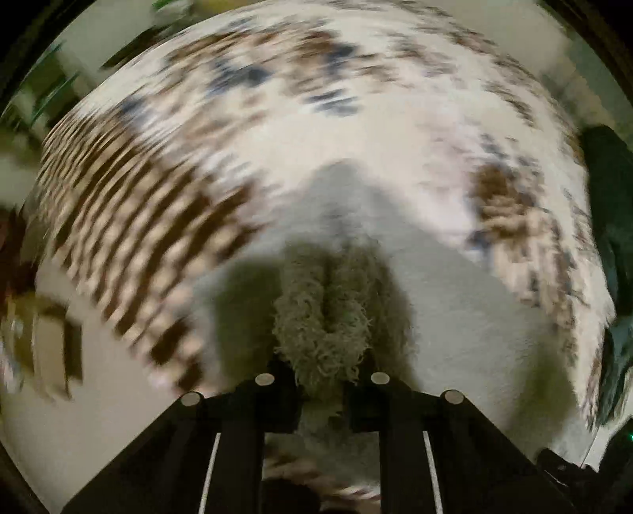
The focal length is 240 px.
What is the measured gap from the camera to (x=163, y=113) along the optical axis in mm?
215

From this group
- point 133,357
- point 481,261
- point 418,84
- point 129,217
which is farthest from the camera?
point 418,84

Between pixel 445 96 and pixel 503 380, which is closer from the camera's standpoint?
pixel 503 380

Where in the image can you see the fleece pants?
(322, 308)

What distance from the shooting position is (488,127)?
1.066 ft

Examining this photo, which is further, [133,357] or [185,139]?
[185,139]

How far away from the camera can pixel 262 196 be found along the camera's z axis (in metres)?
0.205

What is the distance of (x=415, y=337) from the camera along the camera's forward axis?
164 mm

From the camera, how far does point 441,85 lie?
12.85 inches

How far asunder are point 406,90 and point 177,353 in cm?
45.7

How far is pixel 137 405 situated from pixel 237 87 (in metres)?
0.377

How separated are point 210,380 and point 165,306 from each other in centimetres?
7.1

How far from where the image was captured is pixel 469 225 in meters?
0.245

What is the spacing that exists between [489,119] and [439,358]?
48.9 cm

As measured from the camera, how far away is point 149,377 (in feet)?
0.492

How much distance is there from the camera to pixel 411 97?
290 millimetres

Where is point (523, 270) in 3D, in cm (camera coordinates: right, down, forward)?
(29.1, 0.5, 25.1)

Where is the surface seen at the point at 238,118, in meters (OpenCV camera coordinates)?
(-0.091, -0.170, 0.226)
